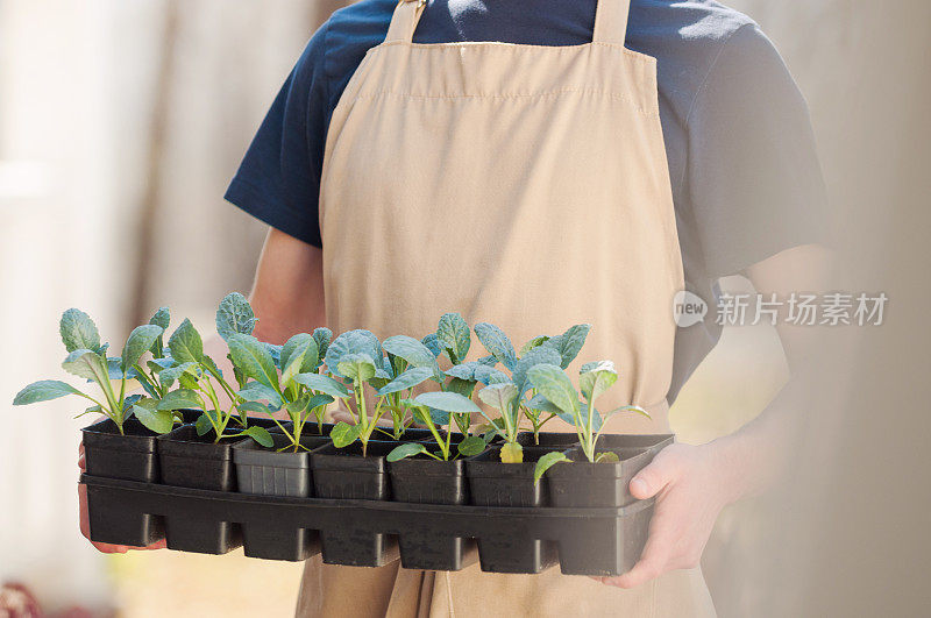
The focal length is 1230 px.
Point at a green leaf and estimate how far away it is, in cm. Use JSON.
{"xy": [44, 391], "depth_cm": 106.7}
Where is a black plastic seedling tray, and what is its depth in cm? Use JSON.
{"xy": [378, 526], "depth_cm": 102.9}
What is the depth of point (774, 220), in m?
1.218
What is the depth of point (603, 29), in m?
1.266
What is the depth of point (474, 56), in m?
1.300
